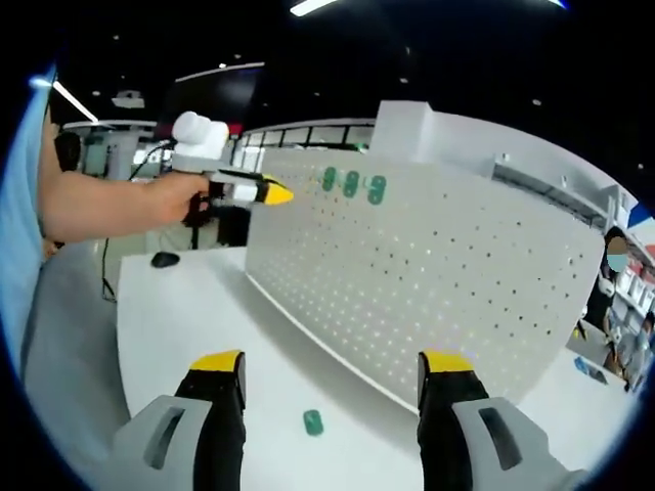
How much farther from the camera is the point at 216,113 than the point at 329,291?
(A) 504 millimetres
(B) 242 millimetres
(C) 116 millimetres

(B)

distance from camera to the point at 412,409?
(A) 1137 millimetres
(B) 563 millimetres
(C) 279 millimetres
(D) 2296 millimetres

(C)

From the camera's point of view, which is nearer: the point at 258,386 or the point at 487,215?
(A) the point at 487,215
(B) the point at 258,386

(A)

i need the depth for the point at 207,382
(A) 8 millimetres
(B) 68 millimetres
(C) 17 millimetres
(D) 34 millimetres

(B)

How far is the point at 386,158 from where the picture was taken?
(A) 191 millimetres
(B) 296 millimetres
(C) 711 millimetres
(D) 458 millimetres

(B)

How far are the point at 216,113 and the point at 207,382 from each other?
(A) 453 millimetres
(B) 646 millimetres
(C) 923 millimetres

(C)

